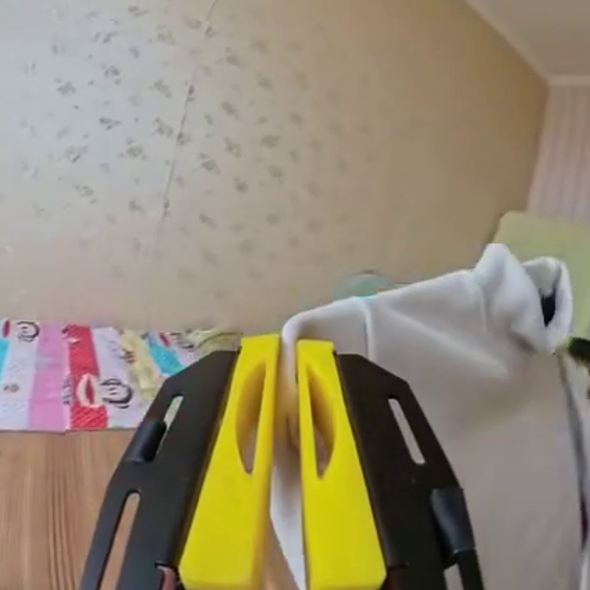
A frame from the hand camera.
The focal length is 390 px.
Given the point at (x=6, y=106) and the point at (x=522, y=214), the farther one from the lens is the point at (x=522, y=214).
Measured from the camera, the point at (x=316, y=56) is 6.4 ft away.
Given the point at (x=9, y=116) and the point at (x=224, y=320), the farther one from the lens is the point at (x=224, y=320).
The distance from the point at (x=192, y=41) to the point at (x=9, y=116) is 3.0 ft.
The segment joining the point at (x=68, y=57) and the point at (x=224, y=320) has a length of 5.0 ft.
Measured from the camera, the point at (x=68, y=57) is 4.8 ft away.
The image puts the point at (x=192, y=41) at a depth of 5.5 ft.
